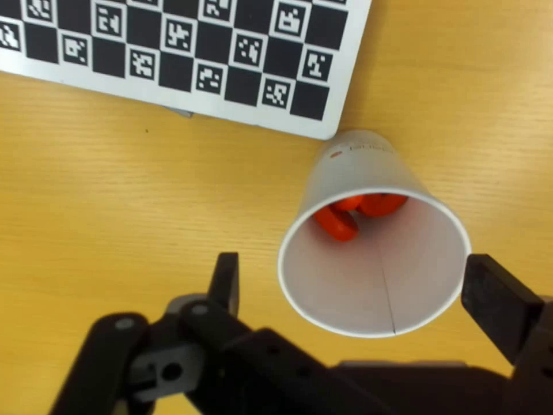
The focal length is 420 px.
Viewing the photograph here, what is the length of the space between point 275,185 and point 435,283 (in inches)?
5.21

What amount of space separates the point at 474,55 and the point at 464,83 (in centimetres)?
1.6

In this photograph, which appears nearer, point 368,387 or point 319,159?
point 368,387

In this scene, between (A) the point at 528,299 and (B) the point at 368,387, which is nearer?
(B) the point at 368,387

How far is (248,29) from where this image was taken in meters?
0.234

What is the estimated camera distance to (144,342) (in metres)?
0.103

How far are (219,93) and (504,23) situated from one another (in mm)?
166

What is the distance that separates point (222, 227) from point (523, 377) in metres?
0.260

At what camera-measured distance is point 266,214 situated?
31.7 centimetres

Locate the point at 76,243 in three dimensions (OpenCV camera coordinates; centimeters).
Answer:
(-16.5, 3.0, 34.7)

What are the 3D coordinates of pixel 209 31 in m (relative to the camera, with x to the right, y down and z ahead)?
(-0.037, -0.098, 0.236)

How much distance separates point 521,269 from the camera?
0.322 m

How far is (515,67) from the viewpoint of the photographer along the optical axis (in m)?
0.250

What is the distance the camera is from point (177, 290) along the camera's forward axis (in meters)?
0.363

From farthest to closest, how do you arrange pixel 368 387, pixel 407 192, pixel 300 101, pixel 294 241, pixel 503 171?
pixel 503 171, pixel 300 101, pixel 294 241, pixel 407 192, pixel 368 387

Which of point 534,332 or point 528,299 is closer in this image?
point 534,332

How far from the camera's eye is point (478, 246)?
1.037ft

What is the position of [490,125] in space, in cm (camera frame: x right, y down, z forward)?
(13.5, -5.2, 26.9)

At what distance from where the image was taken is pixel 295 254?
219mm

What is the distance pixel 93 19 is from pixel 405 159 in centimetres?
20.9

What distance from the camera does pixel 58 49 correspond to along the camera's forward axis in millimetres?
247

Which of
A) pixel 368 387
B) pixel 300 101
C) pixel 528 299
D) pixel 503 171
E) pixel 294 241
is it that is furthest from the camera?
pixel 503 171

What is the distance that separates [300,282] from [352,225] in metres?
0.077
